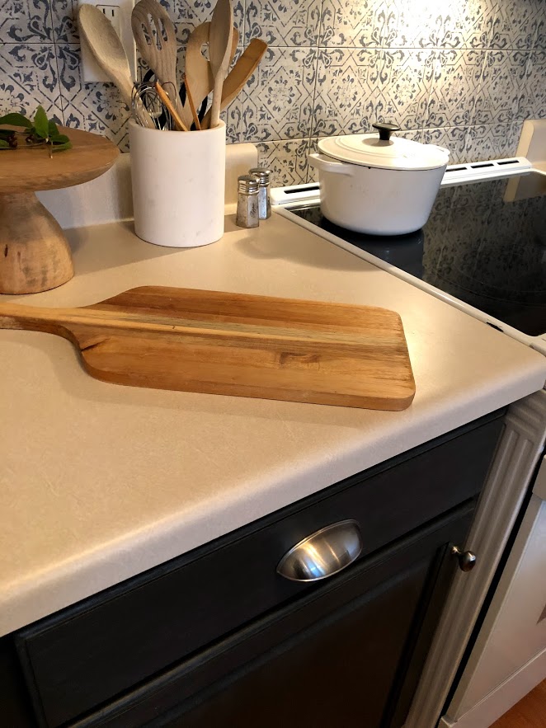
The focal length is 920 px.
Q: Quick check: how far is the wooden spatula at 239,75 from the wooden spoon at 110,55?
A. 1.3 ft
B. 0.6 ft
C. 0.3 ft
A: B.
Q: Give me the longest visible dimension of the dutch oven lid at 384,150.
A. 0.3 ft
B. 0.7 ft
A: B.
Q: Find the depth of the wooden spatula at 239,75.
A. 23.5 ft
B. 13.6 ft
C. 4.5 ft
D. 7.8 ft
A: C.
Q: How far away does the wooden spoon at 110,55 sit from the point where this was shot?
A. 4.2 ft
B. 6.5 ft
A: A.
